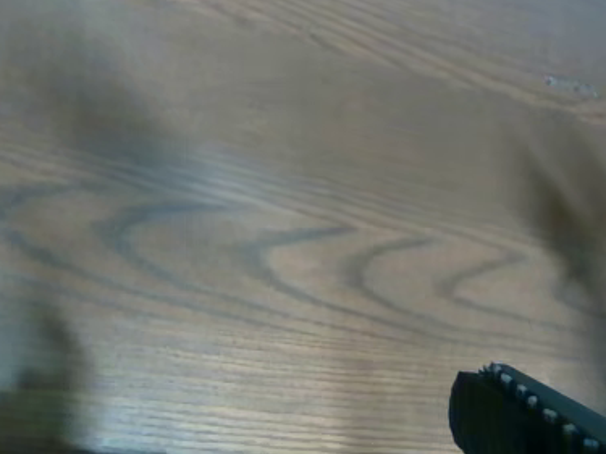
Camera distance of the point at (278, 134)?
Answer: 0.467 m
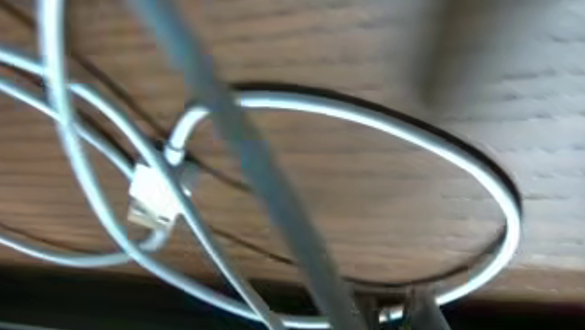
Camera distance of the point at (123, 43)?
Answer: 0.112 m
